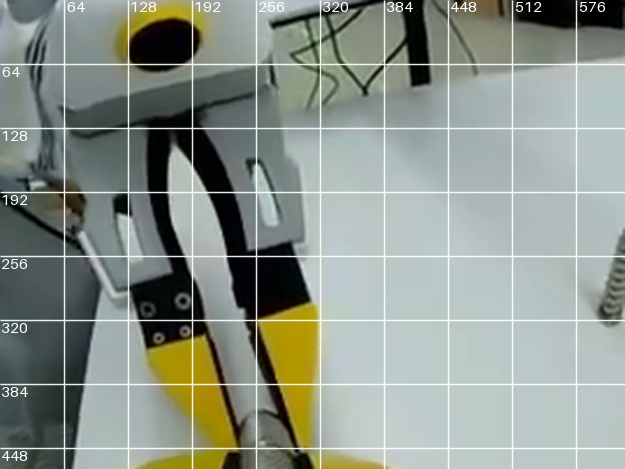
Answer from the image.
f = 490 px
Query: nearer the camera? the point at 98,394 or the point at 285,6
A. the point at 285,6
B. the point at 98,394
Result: B.
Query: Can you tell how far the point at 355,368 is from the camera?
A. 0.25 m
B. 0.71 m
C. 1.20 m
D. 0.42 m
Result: A.
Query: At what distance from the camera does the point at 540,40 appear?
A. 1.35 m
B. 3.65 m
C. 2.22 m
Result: B.
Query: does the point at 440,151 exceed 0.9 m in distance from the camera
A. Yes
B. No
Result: B.
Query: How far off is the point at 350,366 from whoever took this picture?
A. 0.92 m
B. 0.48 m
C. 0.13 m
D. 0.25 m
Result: D.
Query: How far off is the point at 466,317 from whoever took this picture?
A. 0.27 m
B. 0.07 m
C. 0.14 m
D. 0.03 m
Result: A.
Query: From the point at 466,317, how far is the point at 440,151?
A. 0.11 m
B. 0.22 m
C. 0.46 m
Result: B.
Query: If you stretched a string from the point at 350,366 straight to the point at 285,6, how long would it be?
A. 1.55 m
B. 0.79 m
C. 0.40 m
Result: C.
